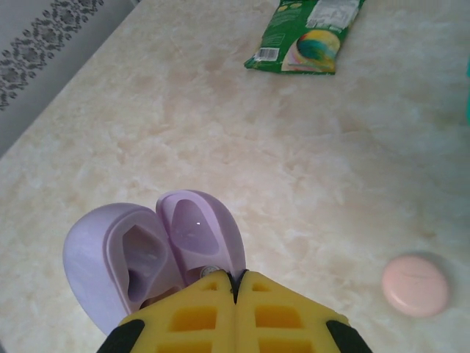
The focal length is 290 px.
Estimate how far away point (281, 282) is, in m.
0.288
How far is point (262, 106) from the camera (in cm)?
40.6
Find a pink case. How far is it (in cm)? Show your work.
Position in the image: (416, 285)
Edge pixels: (394, 307), (435, 266)
Span in the image = sqrt((435 - 394)^2 + (307 - 266)^2) = 58 px
Physical span: about 4.7 cm
Depth = focal length * physical span / span in the image = 290 * 4.7 / 58 = 23.5 cm
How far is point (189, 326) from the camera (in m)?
0.071
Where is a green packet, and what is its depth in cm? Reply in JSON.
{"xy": [305, 37], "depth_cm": 39.6}
